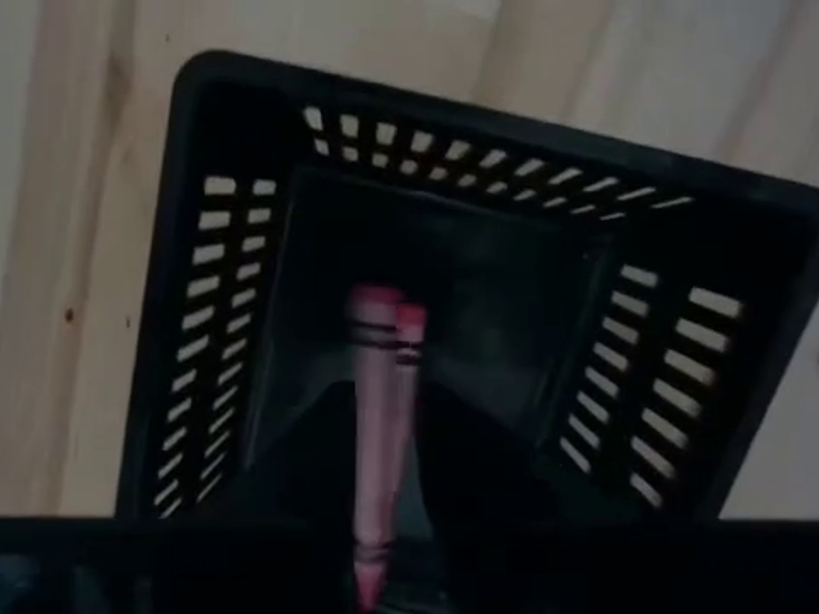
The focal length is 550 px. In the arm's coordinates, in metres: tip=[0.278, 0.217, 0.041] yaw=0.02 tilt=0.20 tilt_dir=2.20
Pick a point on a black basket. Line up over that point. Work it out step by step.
Black basket: pixel (611, 263)
Going straight down, the gripper lands at: (400, 364)
Gap right in the picture ~ 0.053 m
Gap up in the picture ~ 0.025 m
Picture right, in the arm's axes = (cos(yaw), sin(yaw)) = (cos(0.02), sin(0.02)) = (1.000, 0.020)
Picture up, in the arm's axes = (-sin(yaw), cos(yaw)) = (-0.020, 1.000)
Move = gap right * picture right + gap up * picture up = 0.053 * (1.000, 0.020) + 0.025 * (-0.020, 1.000) = (0.052, 0.026) m
New position = tip + move = (0.278, 0.217) + (0.052, 0.026) = (0.330, 0.243) m
Length of the move = sqrt(0.052**2 + 0.026**2) = 0.058 m
Lined up before moving (within 0.02 m)? 0.058 >= 0.02, so no
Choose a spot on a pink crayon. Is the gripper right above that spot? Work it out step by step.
Pink crayon: pixel (377, 299)
Going straight down, the gripper lands at: (400, 364)
Gap right in the picture ~ -0.007 m
Gap up in the picture ~ 0.015 m
Picture right, in the arm's axes = (cos(yaw), sin(yaw)) = (cos(0.02), sin(0.02)) = (1.000, 0.020)
Picture up, in the arm's axes = (-sin(yaw), cos(yaw)) = (-0.020, 1.000)
Move = gap right * picture right + gap up * picture up = -0.007 * (1.000, 0.020) + 0.015 * (-0.020, 1.000) = (-0.007, 0.015) m
New position = tip + move = (0.278, 0.217) + (-0.007, 0.015) = (0.271, 0.232) m
Length of the move = sqrt((-0.007)**2 + 0.015**2) = 0.017 m
Lined up (within 0.02 m)? 0.017 < 0.02, so yes
